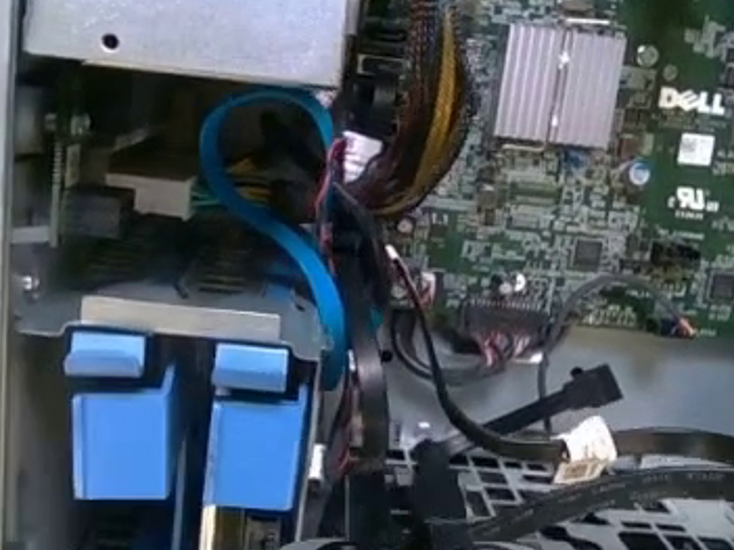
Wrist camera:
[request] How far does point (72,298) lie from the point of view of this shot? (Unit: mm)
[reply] 190 mm
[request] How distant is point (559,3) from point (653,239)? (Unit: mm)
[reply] 98 mm
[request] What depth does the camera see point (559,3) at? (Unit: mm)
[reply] 302 mm
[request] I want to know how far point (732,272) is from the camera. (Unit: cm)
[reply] 33.4 cm
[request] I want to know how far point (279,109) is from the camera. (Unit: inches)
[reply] 9.6 in
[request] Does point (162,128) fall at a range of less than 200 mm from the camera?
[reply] No
